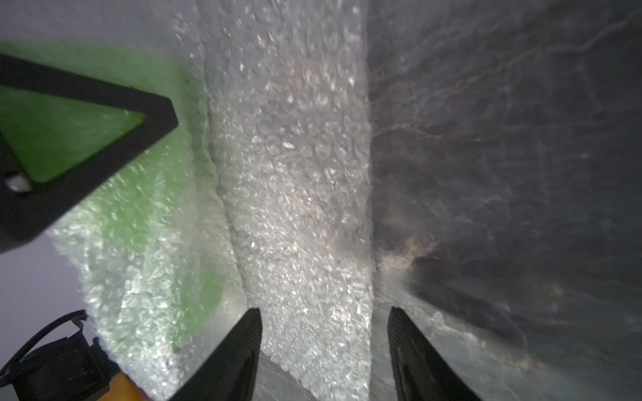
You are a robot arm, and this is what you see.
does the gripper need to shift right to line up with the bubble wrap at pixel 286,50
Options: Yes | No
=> No
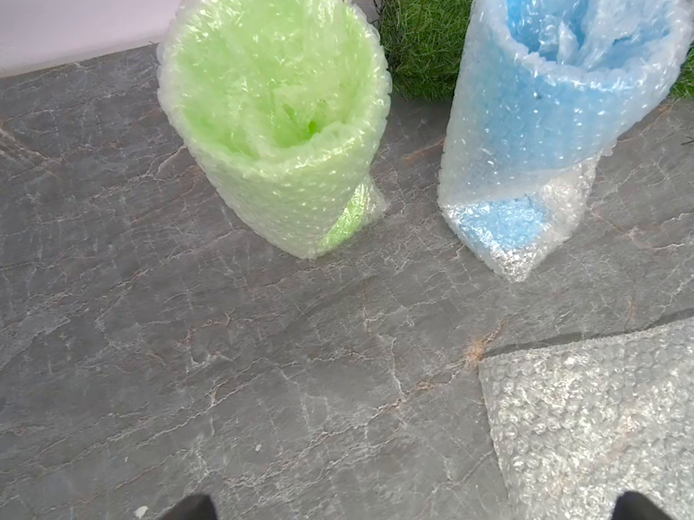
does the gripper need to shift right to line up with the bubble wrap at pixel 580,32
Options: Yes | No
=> Yes
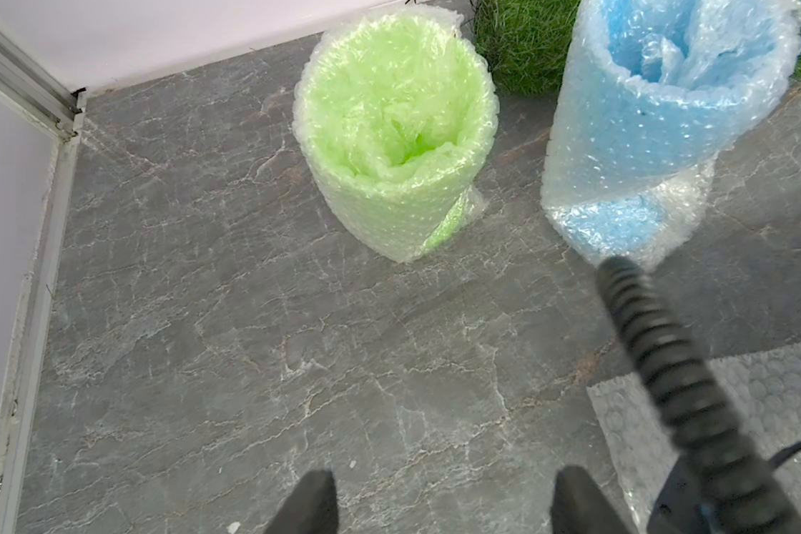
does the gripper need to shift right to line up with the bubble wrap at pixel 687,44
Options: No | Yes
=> Yes
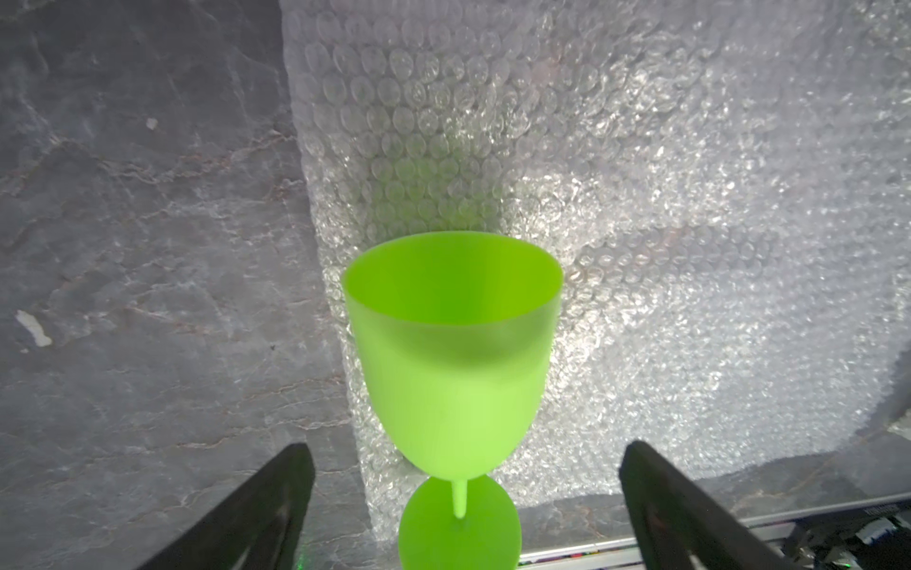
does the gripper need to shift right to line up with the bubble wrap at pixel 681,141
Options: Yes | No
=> Yes
